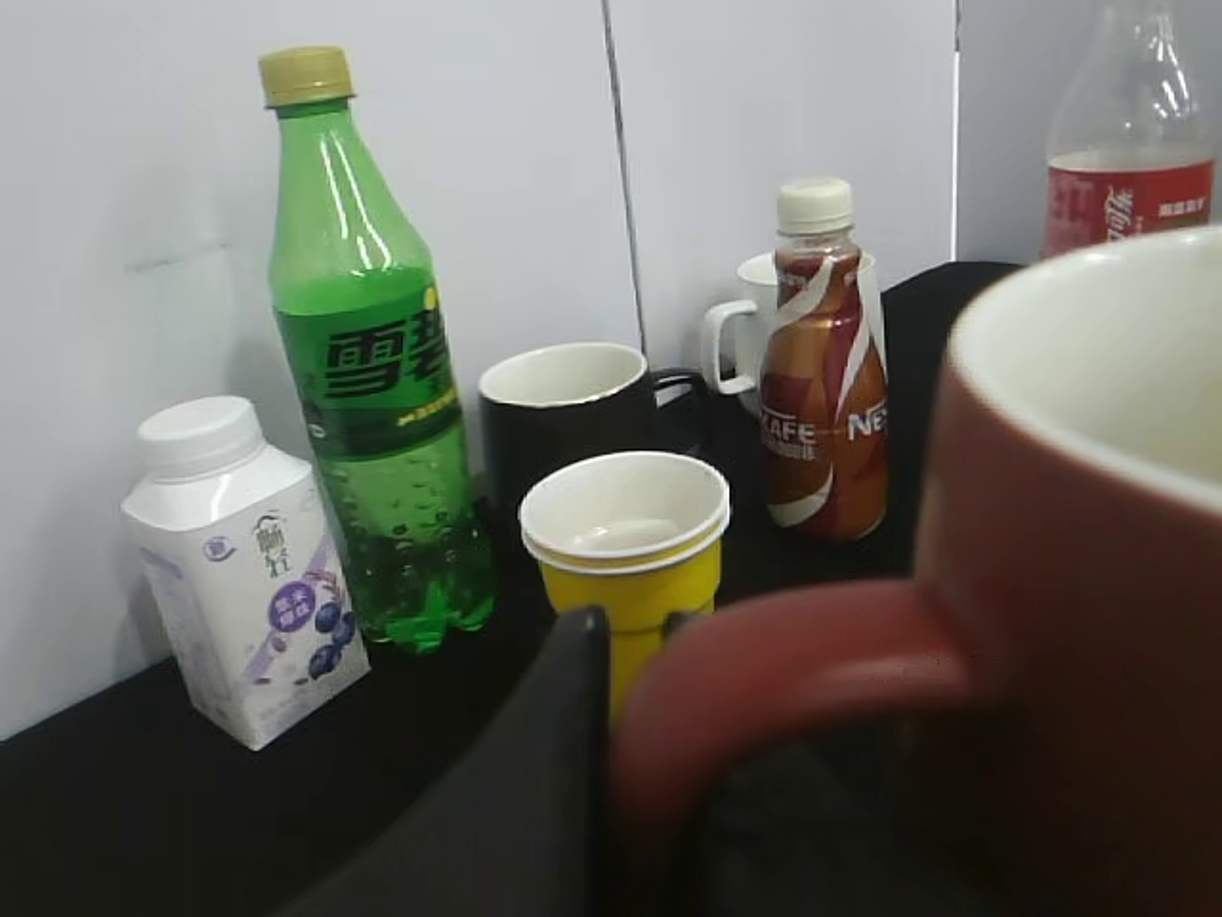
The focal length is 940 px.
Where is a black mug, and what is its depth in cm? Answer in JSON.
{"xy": [562, 405], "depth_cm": 40.2}
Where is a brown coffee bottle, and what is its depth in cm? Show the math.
Location: (825, 377)
Opposite edges: (823, 178), (823, 539)
Apparent span = 539 - 178 = 361 px
Real span ≈ 16.2 cm
Depth = focal length × real span / apparent span = 940 × 16.2 / 361 = 42.2 cm
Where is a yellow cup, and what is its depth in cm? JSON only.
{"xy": [621, 530], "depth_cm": 34.6}
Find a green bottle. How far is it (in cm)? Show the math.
Location: (354, 287)
Opposite edges: (306, 48), (426, 650)
Apparent span = √((426 - 306)² + (650 - 48)²) = 614 px
Real span ≈ 23.2 cm
Depth = focal length × real span / apparent span = 940 × 23.2 / 614 = 35.5 cm
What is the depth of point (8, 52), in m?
0.326
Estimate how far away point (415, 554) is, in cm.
37.7
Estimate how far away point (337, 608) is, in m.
0.361
